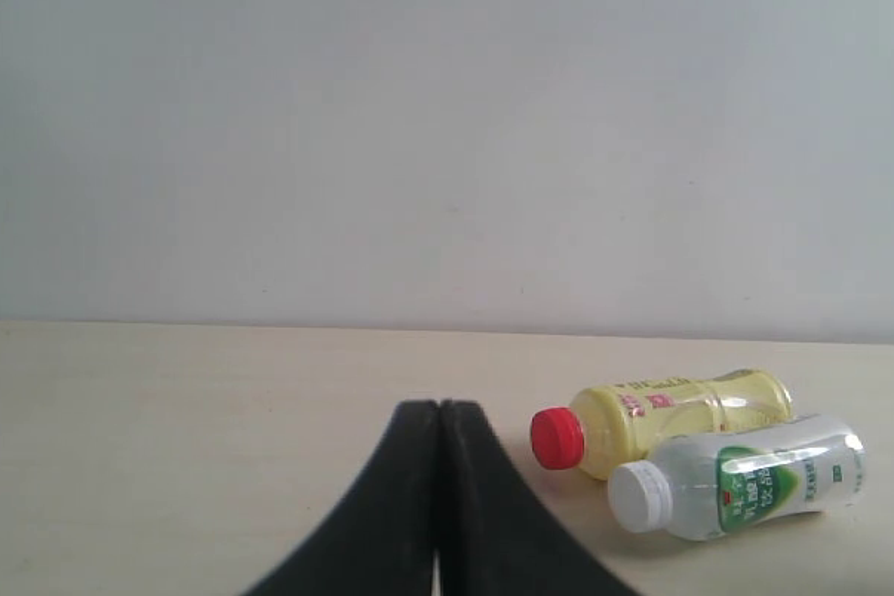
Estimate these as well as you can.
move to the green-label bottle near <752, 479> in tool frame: right: 0.189 m; down: 0.209 m; forward: 0.270 m
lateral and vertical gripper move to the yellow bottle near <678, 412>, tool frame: right: 0.165 m; down: 0.205 m
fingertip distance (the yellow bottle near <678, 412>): 0.428 m
